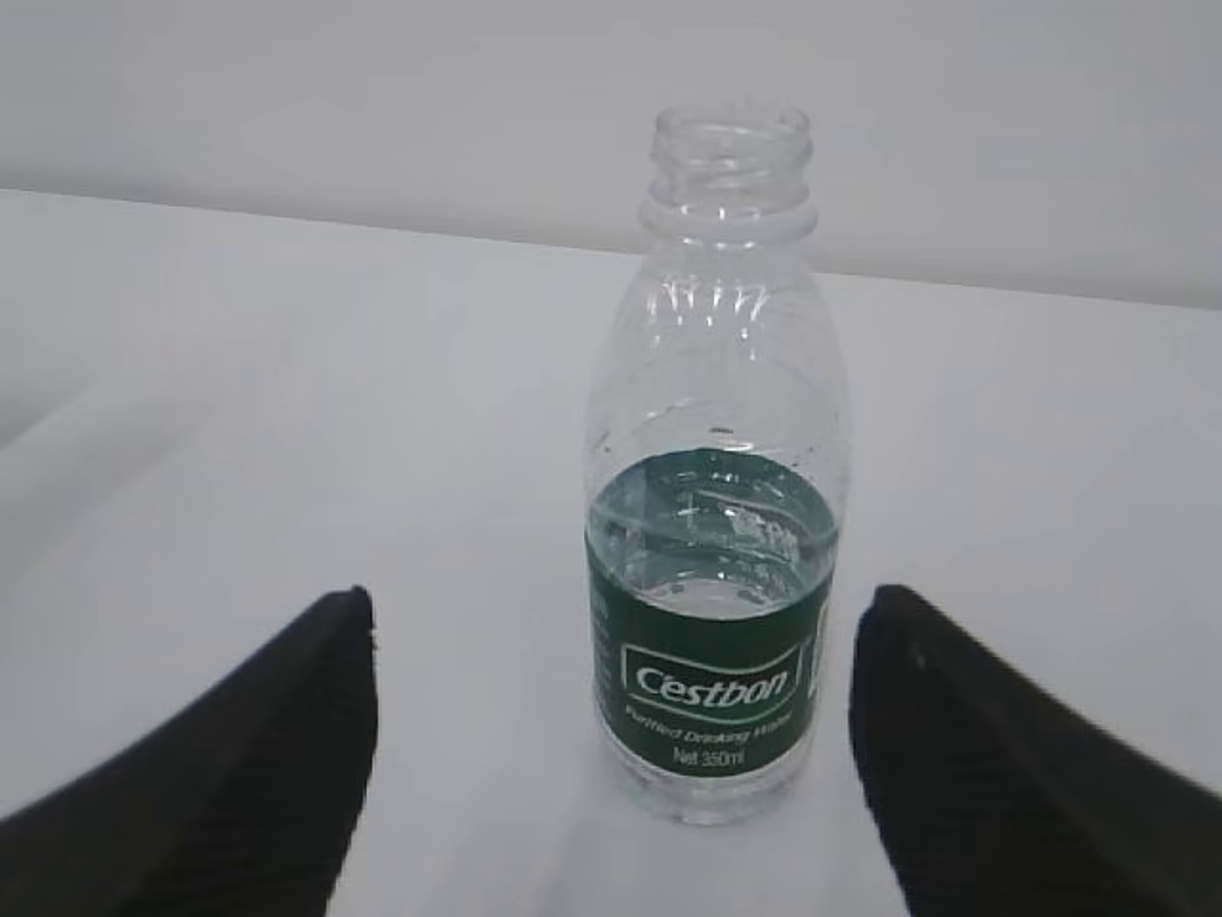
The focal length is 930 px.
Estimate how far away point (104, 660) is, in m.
0.30
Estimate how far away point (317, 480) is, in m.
0.37
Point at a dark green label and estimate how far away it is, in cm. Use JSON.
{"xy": [711, 698], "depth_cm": 21.2}
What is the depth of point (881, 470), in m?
0.37
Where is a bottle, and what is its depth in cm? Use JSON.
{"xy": [684, 482], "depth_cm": 19.0}
